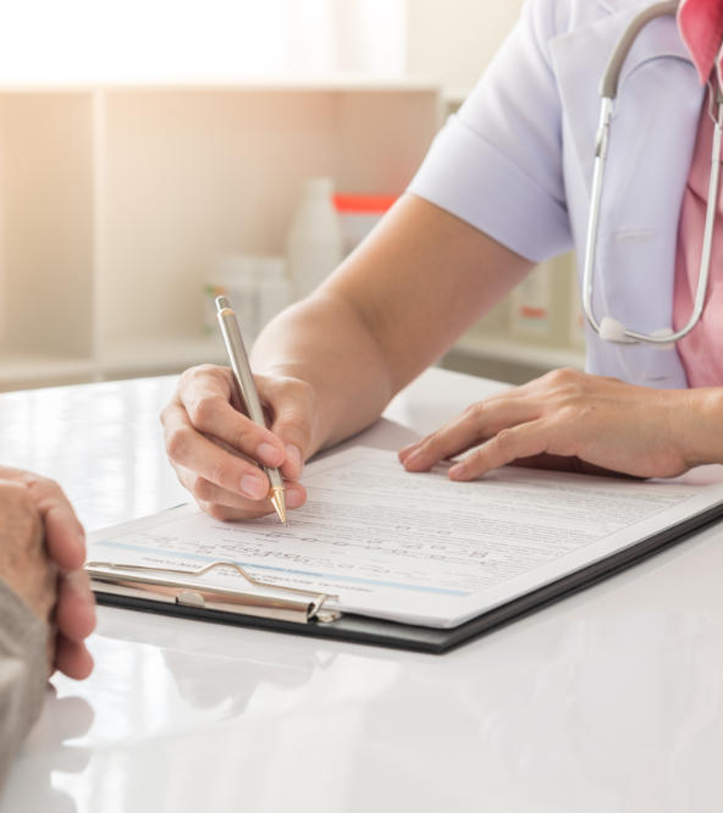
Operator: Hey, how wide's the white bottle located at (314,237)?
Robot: 6.9 centimeters
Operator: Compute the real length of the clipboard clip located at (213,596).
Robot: 12.3 centimeters
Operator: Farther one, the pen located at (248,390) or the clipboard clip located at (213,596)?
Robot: the pen
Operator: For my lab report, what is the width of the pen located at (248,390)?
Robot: 1.0 centimeters
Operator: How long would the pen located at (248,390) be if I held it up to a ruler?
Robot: 13.6 centimeters
